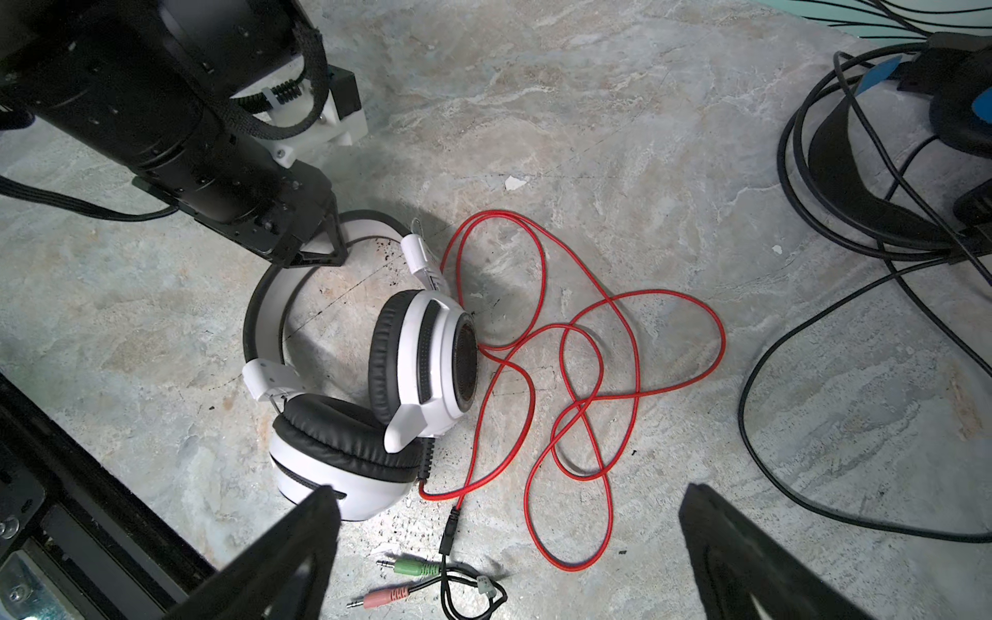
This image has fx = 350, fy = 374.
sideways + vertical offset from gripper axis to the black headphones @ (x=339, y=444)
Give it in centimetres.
Move the gripper 10.0 centimetres left and 7.6 centimetres down.
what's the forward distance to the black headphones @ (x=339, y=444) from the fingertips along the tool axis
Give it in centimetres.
9.0 centimetres.
